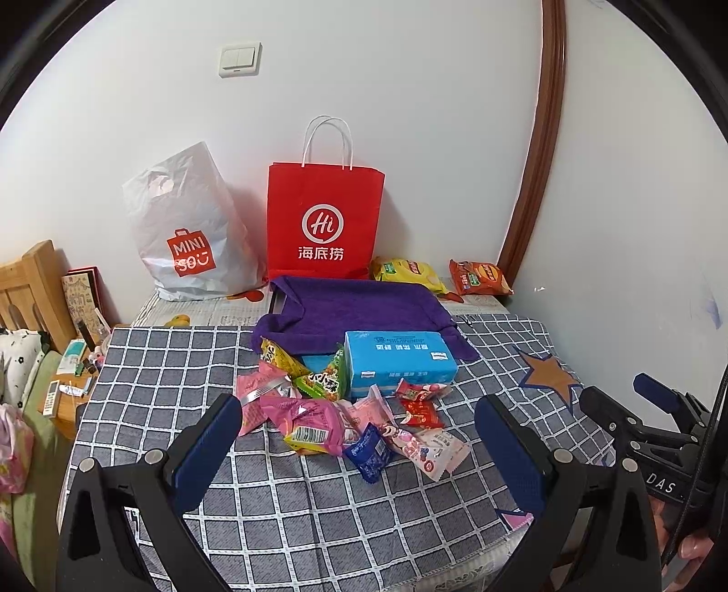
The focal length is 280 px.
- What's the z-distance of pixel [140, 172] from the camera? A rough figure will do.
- Close to 33 cm.
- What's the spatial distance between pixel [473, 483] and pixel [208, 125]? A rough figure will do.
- Somewhere around 80 cm.
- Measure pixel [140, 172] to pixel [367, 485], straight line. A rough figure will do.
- 59 cm
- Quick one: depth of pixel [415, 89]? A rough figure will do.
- I'd say 48 cm.
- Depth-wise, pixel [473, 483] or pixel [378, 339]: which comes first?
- pixel [473, 483]
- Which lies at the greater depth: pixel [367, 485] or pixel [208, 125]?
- Pixel [208, 125], by depth.
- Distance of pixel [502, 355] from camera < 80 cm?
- yes
